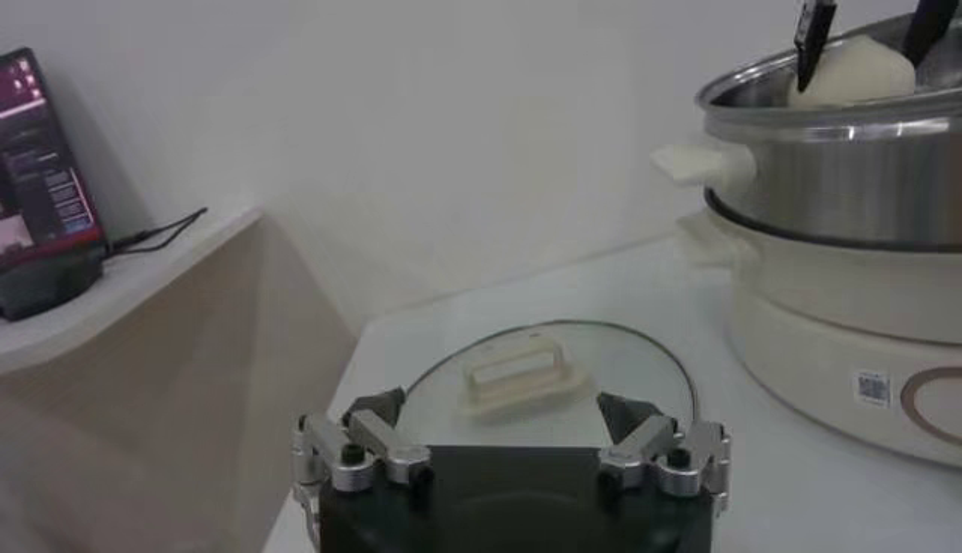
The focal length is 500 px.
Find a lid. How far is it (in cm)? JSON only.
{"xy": [508, 394], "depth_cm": 40.3}
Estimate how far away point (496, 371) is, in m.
0.406
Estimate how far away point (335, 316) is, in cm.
71.7
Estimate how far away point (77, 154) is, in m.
0.631
